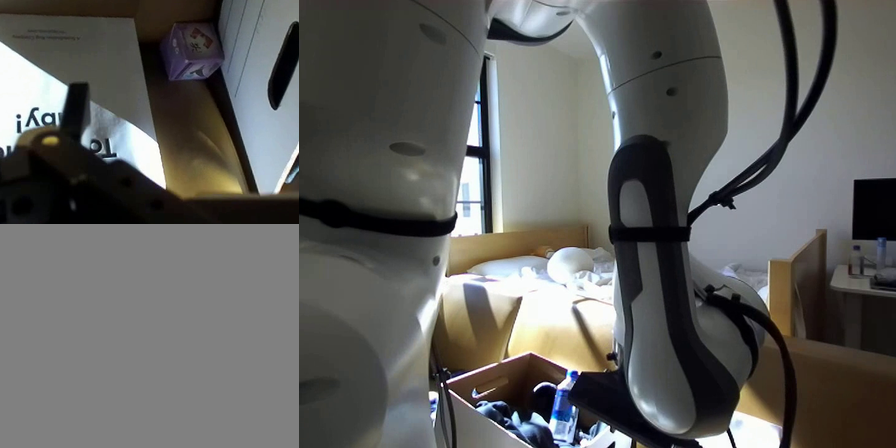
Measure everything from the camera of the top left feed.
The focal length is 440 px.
[INFO] grip width for the cube @ [192, 51]: 0.080 m.
